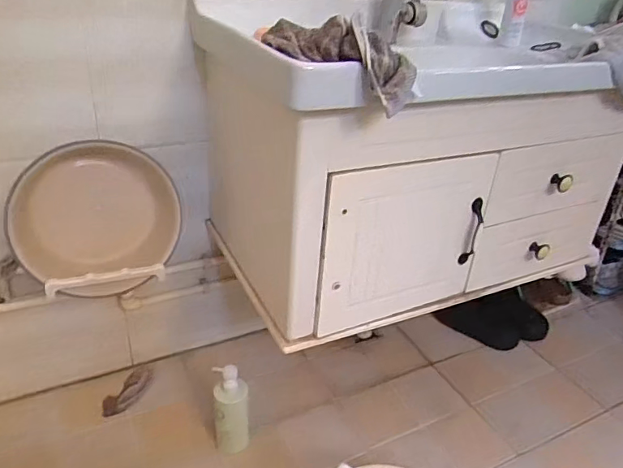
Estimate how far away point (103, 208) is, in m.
0.861
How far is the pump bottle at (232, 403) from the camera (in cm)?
104.0
